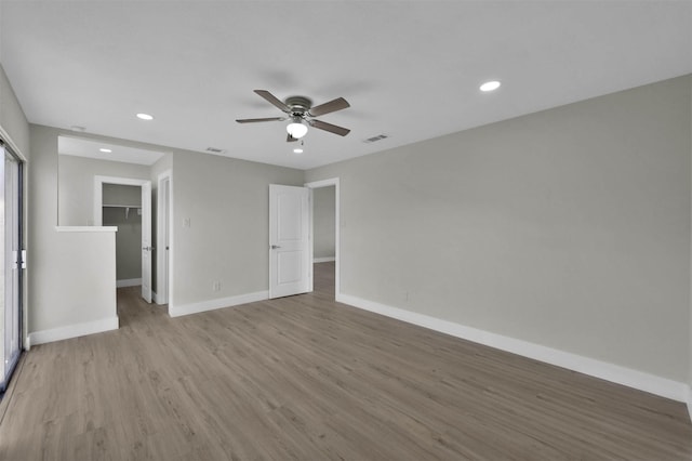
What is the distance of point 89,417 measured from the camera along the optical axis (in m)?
2.03

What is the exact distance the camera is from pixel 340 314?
4406mm

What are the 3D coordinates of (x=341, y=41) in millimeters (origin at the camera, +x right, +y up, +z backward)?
(-30, 1179, -1807)

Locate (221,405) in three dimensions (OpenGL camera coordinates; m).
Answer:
(-0.94, -1.31, -2.17)

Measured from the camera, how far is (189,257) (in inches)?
173

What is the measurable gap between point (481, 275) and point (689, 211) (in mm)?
1672

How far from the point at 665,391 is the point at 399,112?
321cm

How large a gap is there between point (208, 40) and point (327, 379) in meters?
2.68

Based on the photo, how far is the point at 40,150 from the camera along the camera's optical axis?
3.27m

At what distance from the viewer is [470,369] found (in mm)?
2715

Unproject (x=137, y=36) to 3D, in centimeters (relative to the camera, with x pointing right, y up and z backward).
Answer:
(-127, 118, -176)

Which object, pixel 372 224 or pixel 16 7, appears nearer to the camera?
pixel 16 7

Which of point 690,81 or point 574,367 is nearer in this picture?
point 690,81

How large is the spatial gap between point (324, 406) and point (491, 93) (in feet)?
9.51

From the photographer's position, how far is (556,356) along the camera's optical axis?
279 centimetres

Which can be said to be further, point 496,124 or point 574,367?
point 496,124

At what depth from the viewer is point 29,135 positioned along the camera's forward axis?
126 inches

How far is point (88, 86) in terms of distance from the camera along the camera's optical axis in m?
2.38

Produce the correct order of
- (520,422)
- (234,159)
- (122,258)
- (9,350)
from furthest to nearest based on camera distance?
(122,258) → (234,159) → (9,350) → (520,422)

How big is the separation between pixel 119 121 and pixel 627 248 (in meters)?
5.10

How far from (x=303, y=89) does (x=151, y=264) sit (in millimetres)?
4485

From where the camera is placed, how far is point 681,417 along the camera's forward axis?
2.03 metres

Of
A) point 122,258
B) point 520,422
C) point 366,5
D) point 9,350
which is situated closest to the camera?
point 366,5
